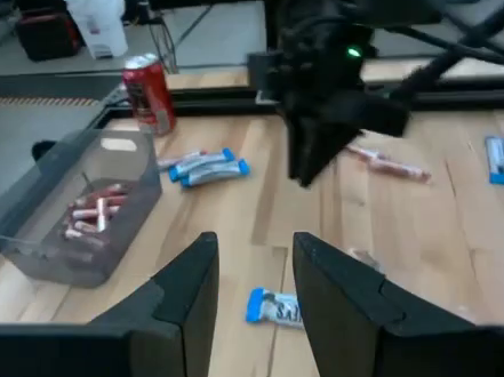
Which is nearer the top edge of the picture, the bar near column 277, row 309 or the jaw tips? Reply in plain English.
The jaw tips are nearer the top of the picture than the bar near column 277, row 309.
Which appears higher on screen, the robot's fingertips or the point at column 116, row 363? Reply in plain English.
In the 2D image, the robot's fingertips appear higher than the point at column 116, row 363.
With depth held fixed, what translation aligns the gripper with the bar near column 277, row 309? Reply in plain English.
About 3.8 centimeters right and 16.7 centimeters down.
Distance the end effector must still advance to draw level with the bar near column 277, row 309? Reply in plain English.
About 18.0 centimeters, forward only.
